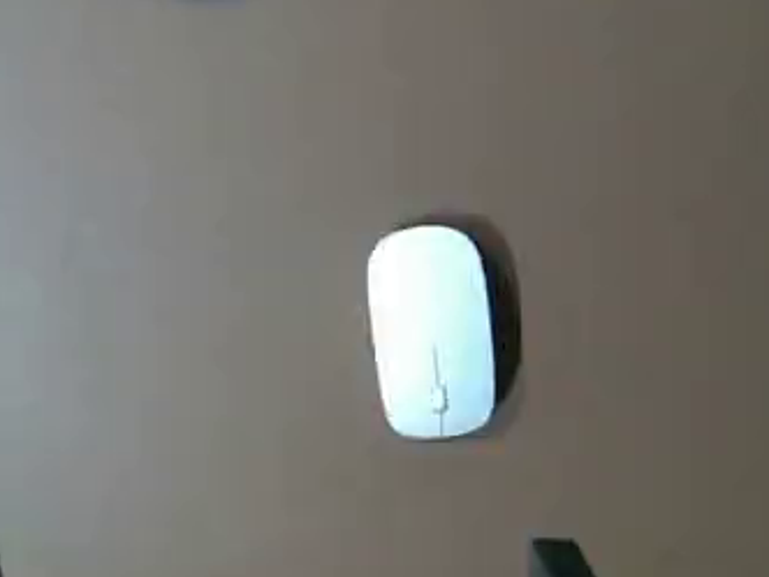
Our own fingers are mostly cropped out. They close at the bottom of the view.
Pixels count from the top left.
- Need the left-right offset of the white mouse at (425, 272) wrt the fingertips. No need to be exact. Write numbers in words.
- Right: six centimetres
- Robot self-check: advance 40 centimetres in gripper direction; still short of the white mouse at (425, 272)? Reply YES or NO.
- NO
